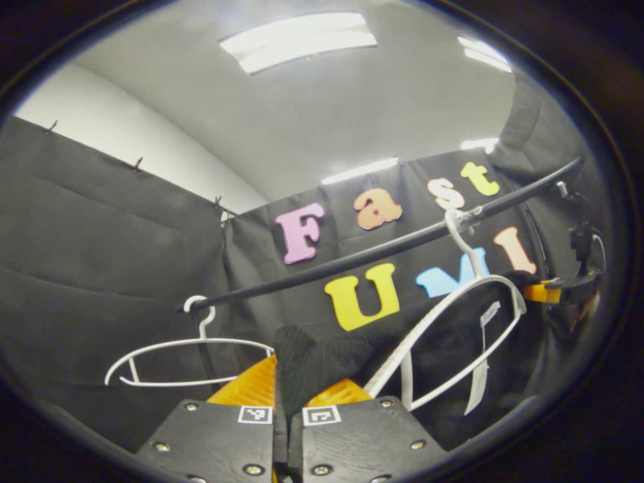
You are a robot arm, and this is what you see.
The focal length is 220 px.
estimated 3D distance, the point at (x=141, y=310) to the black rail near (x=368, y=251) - 0.80 metres
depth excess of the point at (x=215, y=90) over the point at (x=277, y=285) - 1.11 metres
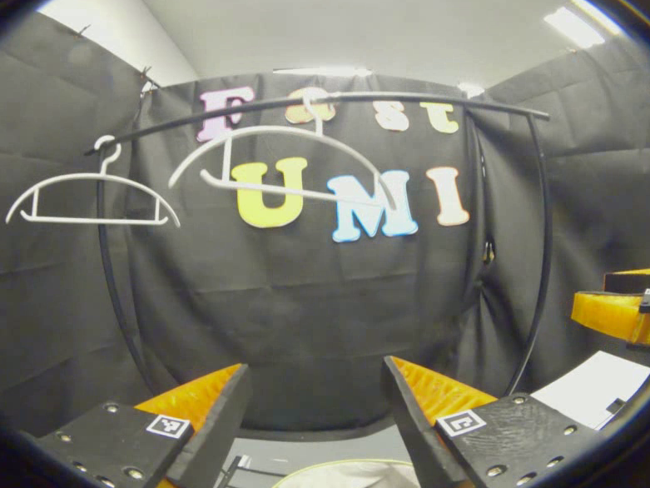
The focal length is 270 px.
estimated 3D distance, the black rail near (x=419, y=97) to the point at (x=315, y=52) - 2.73 metres
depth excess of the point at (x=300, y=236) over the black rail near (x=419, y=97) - 0.68 metres
